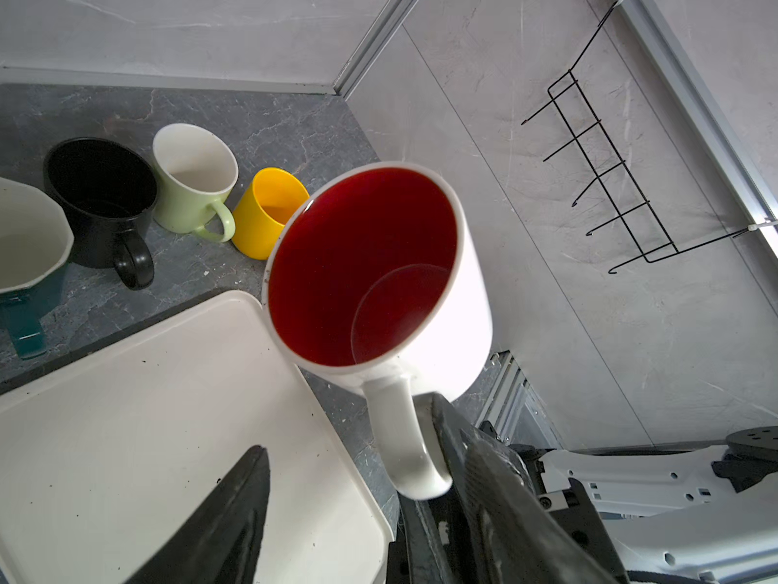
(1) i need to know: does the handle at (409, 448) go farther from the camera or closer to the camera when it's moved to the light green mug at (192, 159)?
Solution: farther
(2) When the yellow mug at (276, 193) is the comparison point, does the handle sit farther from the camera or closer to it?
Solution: closer
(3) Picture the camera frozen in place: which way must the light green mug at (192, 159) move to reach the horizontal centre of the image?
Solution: right
